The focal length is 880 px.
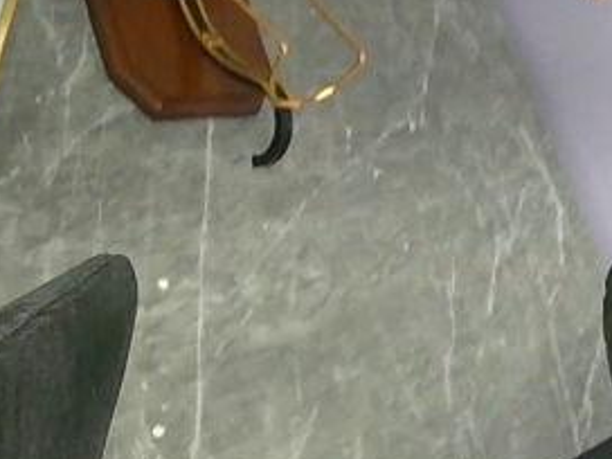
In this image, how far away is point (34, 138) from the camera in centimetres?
57.4

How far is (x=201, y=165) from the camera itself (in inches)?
25.16

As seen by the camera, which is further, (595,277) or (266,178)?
(595,277)

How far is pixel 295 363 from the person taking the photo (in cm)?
62.4

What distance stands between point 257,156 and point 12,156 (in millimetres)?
157

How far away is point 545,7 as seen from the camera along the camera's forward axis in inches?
36.71

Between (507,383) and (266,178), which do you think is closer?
(266,178)

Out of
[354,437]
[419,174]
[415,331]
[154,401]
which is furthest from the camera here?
[419,174]

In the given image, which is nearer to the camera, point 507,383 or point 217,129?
point 217,129

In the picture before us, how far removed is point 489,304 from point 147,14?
0.370 meters

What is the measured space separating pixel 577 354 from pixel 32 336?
2.473ft

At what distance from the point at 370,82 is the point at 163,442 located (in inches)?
14.54

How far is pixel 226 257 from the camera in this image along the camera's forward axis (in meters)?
0.623

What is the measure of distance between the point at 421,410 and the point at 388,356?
48 mm

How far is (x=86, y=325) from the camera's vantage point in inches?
5.02

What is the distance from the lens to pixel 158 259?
0.592 meters

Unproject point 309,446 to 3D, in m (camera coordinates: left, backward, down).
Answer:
(-0.003, -0.607, 0.146)

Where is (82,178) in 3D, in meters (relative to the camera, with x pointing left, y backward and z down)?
(0.144, -0.583, -0.034)

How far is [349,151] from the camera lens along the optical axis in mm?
728

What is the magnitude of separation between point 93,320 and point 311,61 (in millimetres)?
632

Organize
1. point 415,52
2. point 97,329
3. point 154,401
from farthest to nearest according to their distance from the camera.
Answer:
point 415,52 → point 154,401 → point 97,329

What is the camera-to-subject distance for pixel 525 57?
3.160ft

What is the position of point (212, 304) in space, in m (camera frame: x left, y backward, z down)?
(0.062, -0.604, 0.050)
